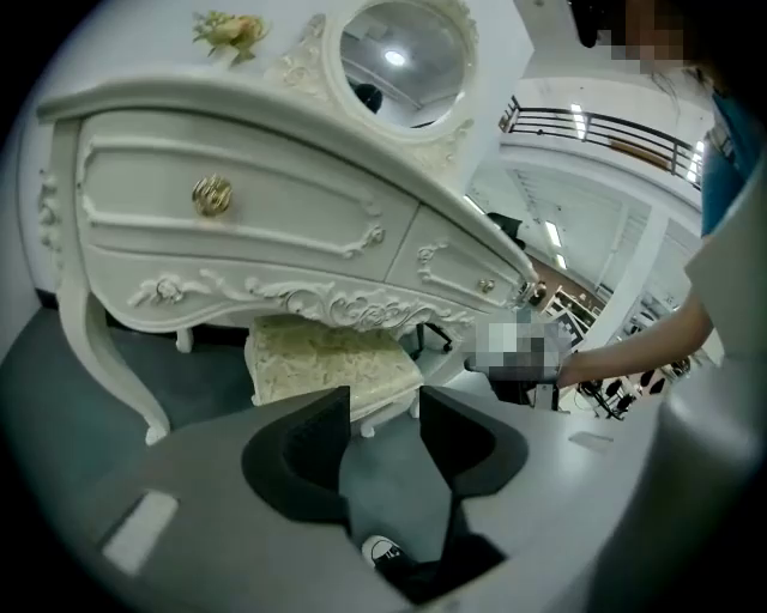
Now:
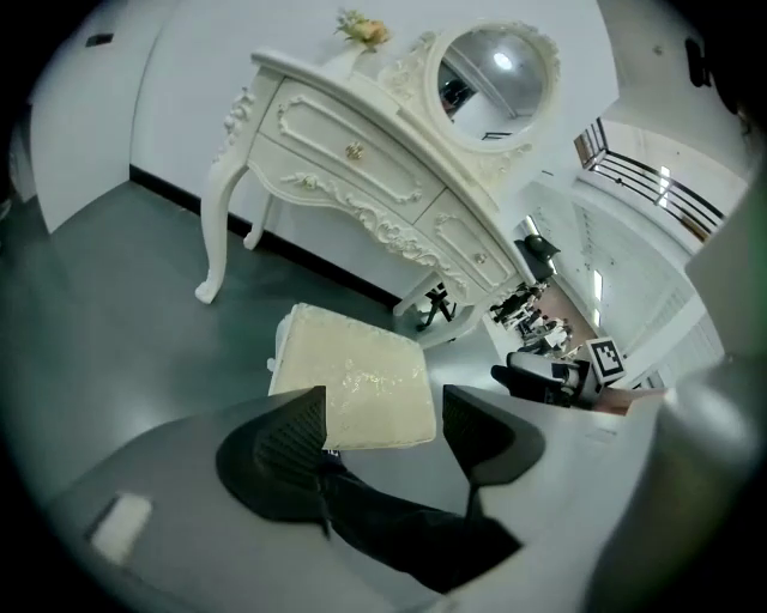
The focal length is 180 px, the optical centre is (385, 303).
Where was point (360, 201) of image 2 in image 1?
[277, 284]
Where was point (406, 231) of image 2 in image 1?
[378, 295]
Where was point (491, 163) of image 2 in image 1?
[438, 152]
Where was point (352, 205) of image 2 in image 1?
[266, 295]
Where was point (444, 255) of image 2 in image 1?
[440, 301]
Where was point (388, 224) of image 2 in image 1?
[345, 298]
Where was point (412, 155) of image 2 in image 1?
[346, 157]
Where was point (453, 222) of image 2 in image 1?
[443, 253]
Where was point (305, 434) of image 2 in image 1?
on the gripper
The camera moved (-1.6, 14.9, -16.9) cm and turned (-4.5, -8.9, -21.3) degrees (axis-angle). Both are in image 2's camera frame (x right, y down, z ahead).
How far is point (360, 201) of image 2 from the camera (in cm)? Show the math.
Same point in image 1: (277, 284)
Lens distortion: too large to triangulate
Estimated depth ~ 35.8 cm
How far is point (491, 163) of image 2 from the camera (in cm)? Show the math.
Same point in image 1: (438, 152)
Lens distortion: too large to triangulate
Estimated depth ~ 57.7 cm
